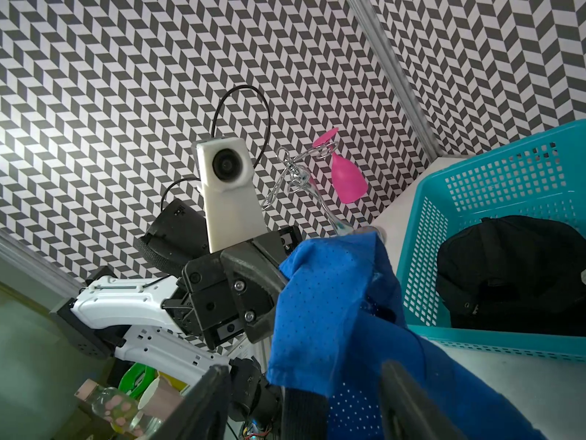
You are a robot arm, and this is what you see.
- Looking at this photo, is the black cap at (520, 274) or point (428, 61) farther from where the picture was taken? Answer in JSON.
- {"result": "point (428, 61)"}
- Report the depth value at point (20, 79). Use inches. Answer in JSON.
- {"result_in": 19.1}
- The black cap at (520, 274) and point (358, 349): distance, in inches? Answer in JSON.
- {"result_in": 14.9}
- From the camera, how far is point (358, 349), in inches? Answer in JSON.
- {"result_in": 3.8}
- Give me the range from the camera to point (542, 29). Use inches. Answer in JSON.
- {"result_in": 15.4}
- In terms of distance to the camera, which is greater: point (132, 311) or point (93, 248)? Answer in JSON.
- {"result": "point (93, 248)"}
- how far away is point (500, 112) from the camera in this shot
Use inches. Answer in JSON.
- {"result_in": 21.0}
